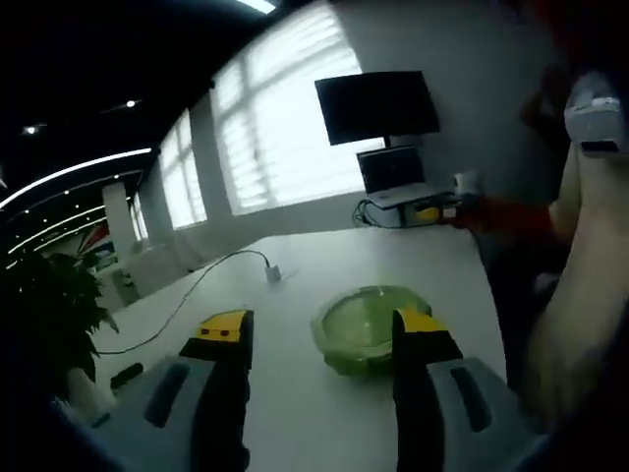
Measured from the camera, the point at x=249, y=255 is 1.029 metres away.
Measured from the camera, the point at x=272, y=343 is 0.347 metres away.
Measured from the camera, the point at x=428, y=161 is 1.079 metres away.
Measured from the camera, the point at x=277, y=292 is 0.559 metres away.
